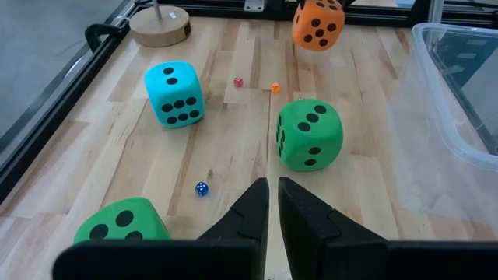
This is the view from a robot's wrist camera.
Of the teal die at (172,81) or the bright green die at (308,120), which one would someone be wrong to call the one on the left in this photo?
the bright green die

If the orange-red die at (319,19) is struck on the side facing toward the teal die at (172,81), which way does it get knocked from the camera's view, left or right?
right

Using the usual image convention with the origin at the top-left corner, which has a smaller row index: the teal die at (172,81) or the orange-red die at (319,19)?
the orange-red die

